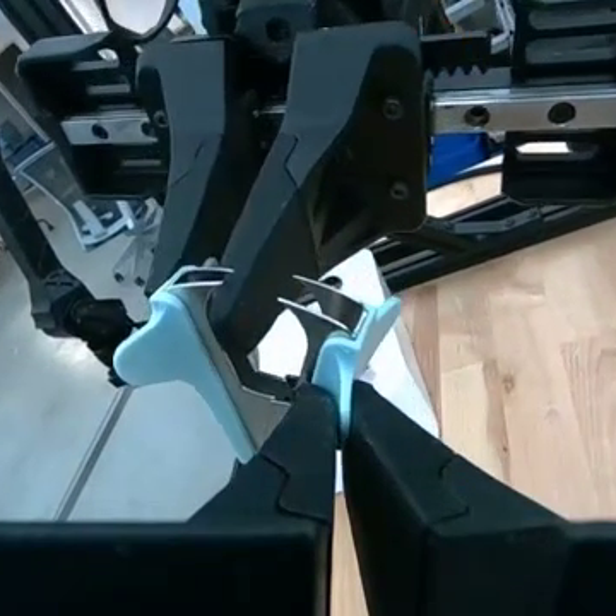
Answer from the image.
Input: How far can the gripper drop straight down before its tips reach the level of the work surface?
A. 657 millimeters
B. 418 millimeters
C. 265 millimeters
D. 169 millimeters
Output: C
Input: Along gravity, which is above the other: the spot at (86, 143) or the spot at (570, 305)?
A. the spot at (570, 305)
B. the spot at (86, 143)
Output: B
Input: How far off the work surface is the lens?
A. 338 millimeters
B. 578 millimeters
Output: A
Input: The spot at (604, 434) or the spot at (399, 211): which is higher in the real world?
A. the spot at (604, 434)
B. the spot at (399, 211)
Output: B
